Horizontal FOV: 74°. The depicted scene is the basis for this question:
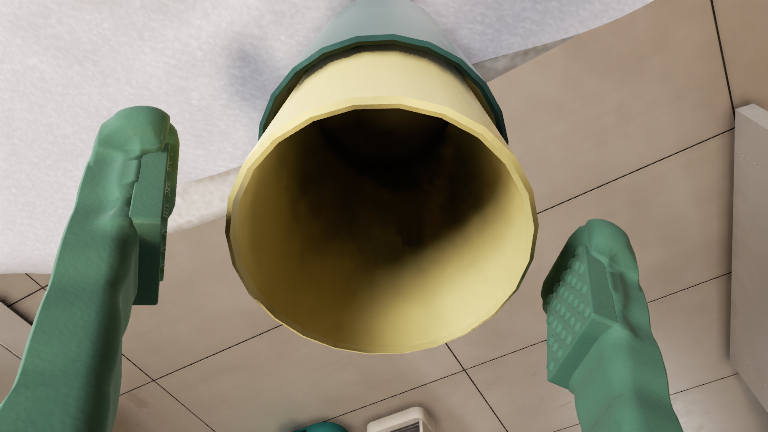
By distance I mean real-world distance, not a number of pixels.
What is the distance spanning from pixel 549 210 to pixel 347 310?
49.43 inches

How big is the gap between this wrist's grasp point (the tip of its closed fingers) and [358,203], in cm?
5.5

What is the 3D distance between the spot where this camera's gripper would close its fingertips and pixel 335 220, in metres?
0.04

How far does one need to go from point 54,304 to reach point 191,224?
22.7 cm

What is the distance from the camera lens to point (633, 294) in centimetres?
11.8

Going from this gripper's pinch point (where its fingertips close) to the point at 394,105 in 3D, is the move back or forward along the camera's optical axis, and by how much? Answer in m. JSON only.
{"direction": "back", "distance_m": 0.035}

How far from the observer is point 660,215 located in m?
1.33

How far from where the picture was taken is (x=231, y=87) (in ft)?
0.81

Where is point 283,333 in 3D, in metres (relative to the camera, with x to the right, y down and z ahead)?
(-0.304, 0.356, 1.554)

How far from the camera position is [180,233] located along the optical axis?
1356 millimetres

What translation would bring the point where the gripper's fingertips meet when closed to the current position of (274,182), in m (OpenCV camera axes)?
(-0.030, -0.009, 0.013)

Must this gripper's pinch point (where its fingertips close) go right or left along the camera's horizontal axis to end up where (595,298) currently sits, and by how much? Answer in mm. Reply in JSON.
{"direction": "right", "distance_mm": 47}

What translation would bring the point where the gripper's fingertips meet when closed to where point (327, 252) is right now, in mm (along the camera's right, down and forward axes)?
(-16, 13, 26)

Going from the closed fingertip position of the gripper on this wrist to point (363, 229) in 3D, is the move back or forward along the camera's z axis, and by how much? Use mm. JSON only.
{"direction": "forward", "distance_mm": 42}

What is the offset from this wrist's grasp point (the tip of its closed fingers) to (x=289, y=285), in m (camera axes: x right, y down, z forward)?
(-0.024, 0.020, 0.004)

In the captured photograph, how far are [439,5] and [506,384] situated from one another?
1.64m

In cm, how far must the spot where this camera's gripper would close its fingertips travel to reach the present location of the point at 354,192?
6.1

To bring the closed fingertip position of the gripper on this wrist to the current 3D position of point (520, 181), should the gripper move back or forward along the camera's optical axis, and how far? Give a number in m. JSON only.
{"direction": "back", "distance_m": 0.026}

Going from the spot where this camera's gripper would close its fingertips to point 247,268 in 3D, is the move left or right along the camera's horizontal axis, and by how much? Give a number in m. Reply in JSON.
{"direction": "left", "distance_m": 0.031}

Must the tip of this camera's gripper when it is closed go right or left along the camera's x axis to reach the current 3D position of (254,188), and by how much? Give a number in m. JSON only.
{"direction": "left", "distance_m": 0.030}
